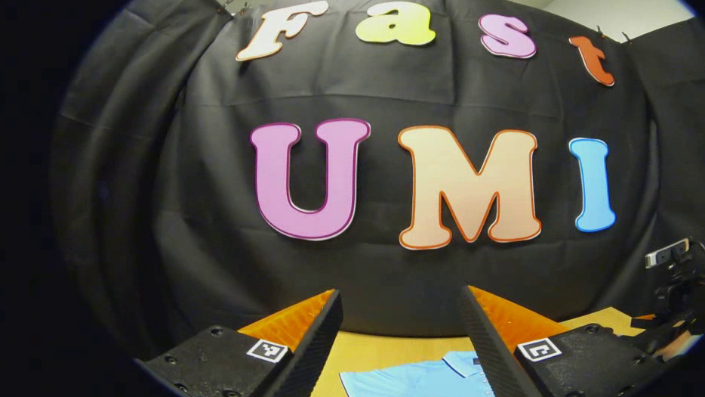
Question: Find the depth of the spot at pixel (486, 78). [metres] Reply in plain English.
Answer: In camera coordinates, the spot at pixel (486, 78) has a depth of 0.48 metres.

Question: At what distance from the camera does the spot at pixel (382, 321) appear? [metres] Reply in plain English.
Answer: The spot at pixel (382, 321) lies at roughly 0.54 metres from the camera.

Question: how far away is the spot at pixel (286, 212) from the spot at pixel (499, 72)
[metres] Reply in plain English.
Answer: The 3D distance between the spot at pixel (499, 72) and the spot at pixel (286, 212) comes to 0.68 metres.

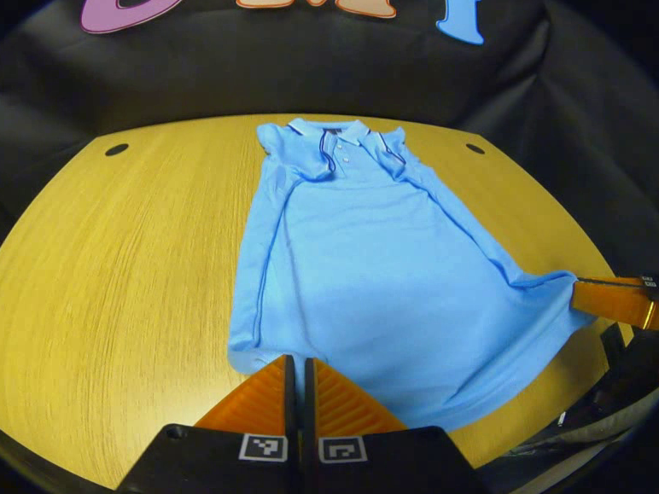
Question: Find the depth of the spot at pixel (463, 201). [metres] Reply in plain English.
Answer: In camera coordinates, the spot at pixel (463, 201) has a depth of 0.38 metres.

Question: At what distance from the camera does the spot at pixel (203, 379) appear? [metres] Reply in plain English.
Answer: The spot at pixel (203, 379) lies at roughly 0.16 metres from the camera.

Question: how far away is the spot at pixel (74, 241) from the spot at pixel (487, 154)
[metres] Reply in plain English.
Answer: The 3D distance between the spot at pixel (487, 154) and the spot at pixel (74, 241) comes to 0.83 metres.

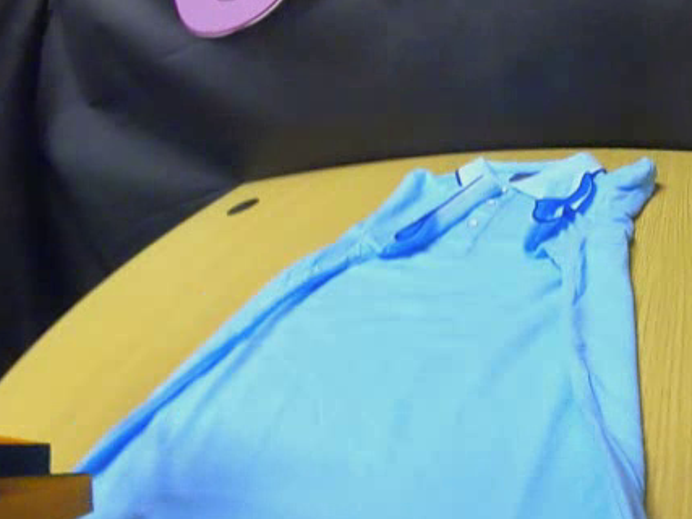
Question: Find the depth of the spot at pixel (590, 341). [metres] Reply in plain English.
Answer: In camera coordinates, the spot at pixel (590, 341) has a depth of 0.28 metres.

Question: At what distance from the camera does the spot at pixel (634, 34) appear? [metres] Reply in plain English.
Answer: The spot at pixel (634, 34) lies at roughly 0.54 metres from the camera.

Question: how far away is the spot at pixel (166, 480) from the spot at pixel (427, 401)
[metres] Reply in plain English.
Answer: The 3D distance between the spot at pixel (427, 401) and the spot at pixel (166, 480) comes to 0.18 metres.

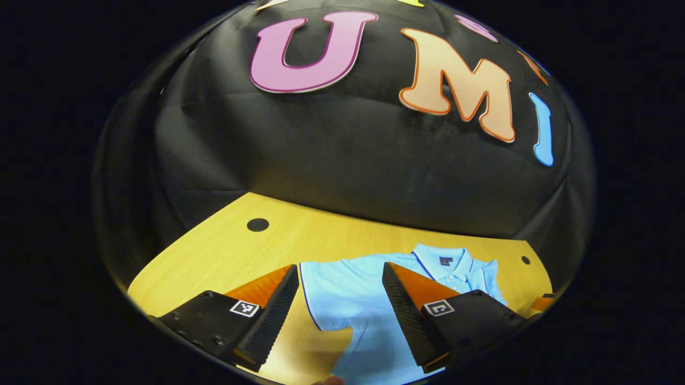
Question: Find the depth of the spot at pixel (253, 118). [metres] Reply in plain English.
Answer: In camera coordinates, the spot at pixel (253, 118) has a depth of 0.33 metres.

Question: At what distance from the camera does the spot at pixel (269, 246) appear? [metres] Reply in plain English.
Answer: The spot at pixel (269, 246) lies at roughly 0.29 metres from the camera.

Question: how far away is the spot at pixel (423, 248) from the spot at pixel (253, 118)
[metres] Reply in plain English.
Answer: The 3D distance between the spot at pixel (253, 118) and the spot at pixel (423, 248) comes to 0.51 metres.

